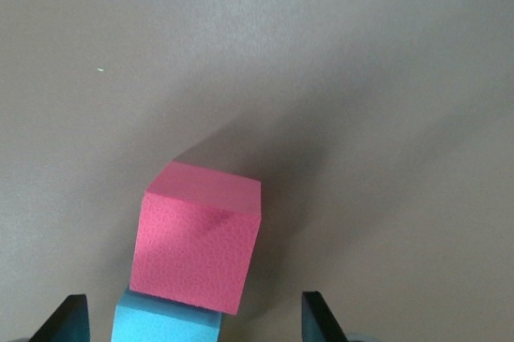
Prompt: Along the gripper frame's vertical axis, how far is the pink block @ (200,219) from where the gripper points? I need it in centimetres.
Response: In the tool frame, the vertical correction needed to align with the pink block @ (200,219) is 3.1 centimetres up.

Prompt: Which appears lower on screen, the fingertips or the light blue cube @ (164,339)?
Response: In the shot, the light blue cube @ (164,339) appears lower than the fingertips.

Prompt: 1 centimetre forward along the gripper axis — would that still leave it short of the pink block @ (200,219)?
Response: yes

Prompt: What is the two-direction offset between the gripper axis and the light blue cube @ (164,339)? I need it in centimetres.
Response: Move the gripper 2.0 centimetres left and 4.1 centimetres down.

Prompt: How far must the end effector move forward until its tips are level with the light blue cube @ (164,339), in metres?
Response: Approx. 0.033 metres.

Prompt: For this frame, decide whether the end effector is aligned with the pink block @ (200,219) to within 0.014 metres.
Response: no

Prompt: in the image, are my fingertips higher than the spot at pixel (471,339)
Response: Yes.

